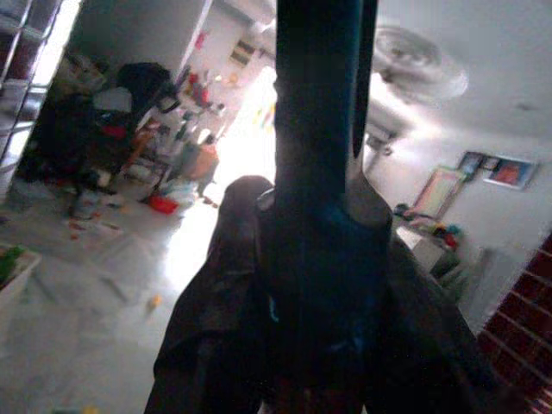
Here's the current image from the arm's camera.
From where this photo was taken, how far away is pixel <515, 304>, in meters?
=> 0.723 m
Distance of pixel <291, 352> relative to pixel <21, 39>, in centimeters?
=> 37.7 cm
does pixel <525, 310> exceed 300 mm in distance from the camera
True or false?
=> True
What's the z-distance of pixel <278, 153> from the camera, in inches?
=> 2.5 in
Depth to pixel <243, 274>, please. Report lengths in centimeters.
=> 6.3 cm
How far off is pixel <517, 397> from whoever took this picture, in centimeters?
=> 65.4 cm
